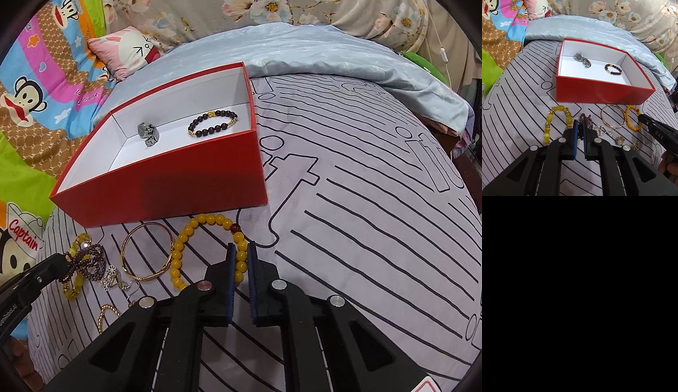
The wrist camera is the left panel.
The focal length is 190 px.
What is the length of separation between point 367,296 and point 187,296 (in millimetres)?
109

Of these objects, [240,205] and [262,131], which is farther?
[262,131]

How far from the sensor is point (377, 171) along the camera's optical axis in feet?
0.454

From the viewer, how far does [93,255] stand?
14.9 centimetres

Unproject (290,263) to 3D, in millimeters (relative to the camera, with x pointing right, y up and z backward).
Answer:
(33, -45, -115)

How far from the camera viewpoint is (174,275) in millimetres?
122

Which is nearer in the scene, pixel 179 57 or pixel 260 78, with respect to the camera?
pixel 260 78

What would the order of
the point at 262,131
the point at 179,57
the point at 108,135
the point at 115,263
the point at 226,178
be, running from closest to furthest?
the point at 226,178 → the point at 115,263 → the point at 262,131 → the point at 108,135 → the point at 179,57

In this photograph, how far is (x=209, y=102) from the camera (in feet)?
0.811

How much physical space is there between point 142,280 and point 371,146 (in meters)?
0.250

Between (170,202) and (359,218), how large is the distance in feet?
0.473

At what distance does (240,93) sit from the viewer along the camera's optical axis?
0.782 feet

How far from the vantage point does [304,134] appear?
0.607 ft

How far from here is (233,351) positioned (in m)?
0.087

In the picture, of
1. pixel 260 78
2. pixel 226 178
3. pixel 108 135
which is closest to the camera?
pixel 226 178

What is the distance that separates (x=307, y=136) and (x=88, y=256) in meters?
0.276

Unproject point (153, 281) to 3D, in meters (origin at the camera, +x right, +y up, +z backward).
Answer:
(-0.070, -0.067, -0.125)

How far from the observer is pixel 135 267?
136 millimetres

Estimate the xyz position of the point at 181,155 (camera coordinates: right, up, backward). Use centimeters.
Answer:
(-3.3, 2.3, -10.1)

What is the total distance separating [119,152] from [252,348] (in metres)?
0.316

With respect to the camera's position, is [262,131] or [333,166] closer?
[333,166]

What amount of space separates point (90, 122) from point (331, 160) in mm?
557

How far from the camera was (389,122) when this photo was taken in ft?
0.574
